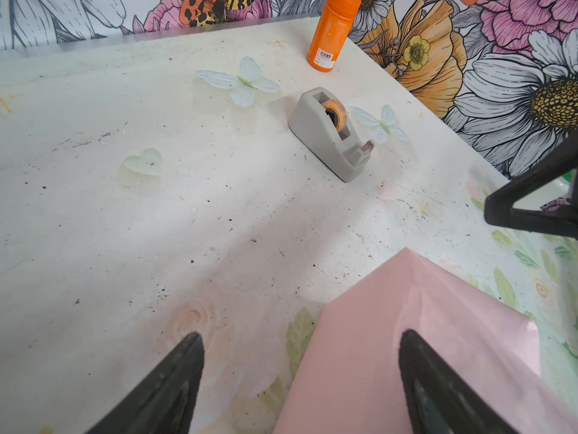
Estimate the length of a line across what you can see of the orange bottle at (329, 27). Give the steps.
Actual span ≈ 5.2 cm
Edges: (318, 23), (348, 34)
Apparent span = sqrt((348 - 318)^2 + (34 - 23)^2) = 32 px
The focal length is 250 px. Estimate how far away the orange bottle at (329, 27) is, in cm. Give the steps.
Depth = focal length * actual span / apparent span = 250 * 5.2 / 32 = 40.6 cm
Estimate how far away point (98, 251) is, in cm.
20.4
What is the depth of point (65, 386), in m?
0.160
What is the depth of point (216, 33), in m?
0.411
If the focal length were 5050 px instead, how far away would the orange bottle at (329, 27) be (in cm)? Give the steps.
Depth = focal length * actual span / apparent span = 5050 * 5.2 / 32 = 820.6 cm
